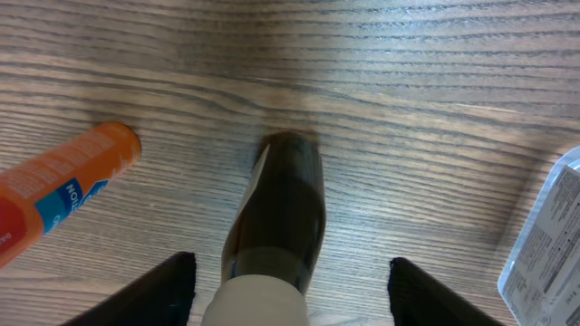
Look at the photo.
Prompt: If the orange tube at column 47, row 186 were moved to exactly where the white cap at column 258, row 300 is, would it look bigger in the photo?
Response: yes

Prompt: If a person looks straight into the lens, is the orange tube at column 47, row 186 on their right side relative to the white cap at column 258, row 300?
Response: yes

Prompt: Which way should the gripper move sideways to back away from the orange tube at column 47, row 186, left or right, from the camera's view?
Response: right

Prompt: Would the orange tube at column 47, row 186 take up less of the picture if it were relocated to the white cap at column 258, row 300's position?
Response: no

